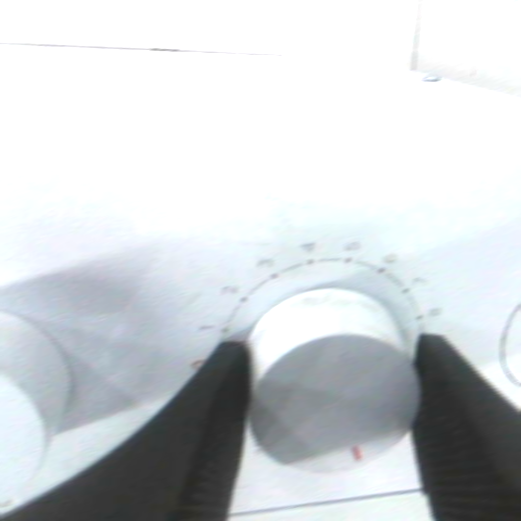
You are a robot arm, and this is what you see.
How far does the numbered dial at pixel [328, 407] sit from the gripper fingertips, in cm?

1.3

